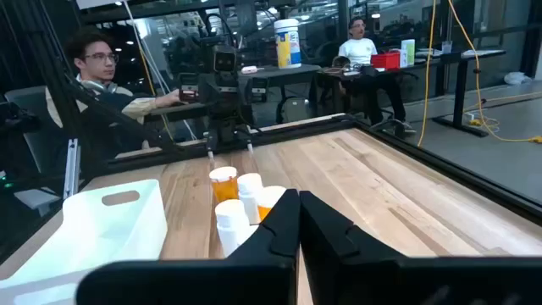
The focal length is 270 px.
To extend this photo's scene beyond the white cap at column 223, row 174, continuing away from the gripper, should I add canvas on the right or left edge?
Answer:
left
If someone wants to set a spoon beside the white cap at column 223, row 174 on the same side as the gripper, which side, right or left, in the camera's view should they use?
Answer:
right
